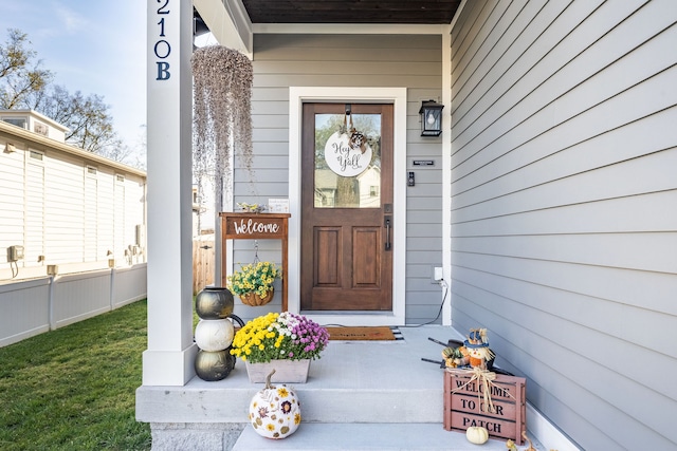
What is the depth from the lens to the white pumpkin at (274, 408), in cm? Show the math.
Edge pixels: (273, 369), (273, 439)
Physical size across the line of sight ≈ 31.1 cm
Size in pixels = 439 - 369 = 70 px
Focal length ≈ 390 px
Depth = focal length * physical size / size in pixels = 390 * 31.1 / 70 = 173.3 cm
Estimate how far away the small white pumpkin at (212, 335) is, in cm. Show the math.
Edge pixels: (194, 334), (234, 334)
Physical size across the line of sight ≈ 20.9 cm
Size in pixels = 234 - 194 = 40 px
Depth = focal length * physical size / size in pixels = 390 * 20.9 / 40 = 203.8 cm
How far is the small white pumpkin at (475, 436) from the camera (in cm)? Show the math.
Edge pixels: (465, 435), (488, 435)
Physical size across the line of sight ≈ 10.0 cm
Size in pixels = 488 - 465 = 23 px
Depth = focal length * physical size / size in pixels = 390 * 10.0 / 23 = 169.6 cm
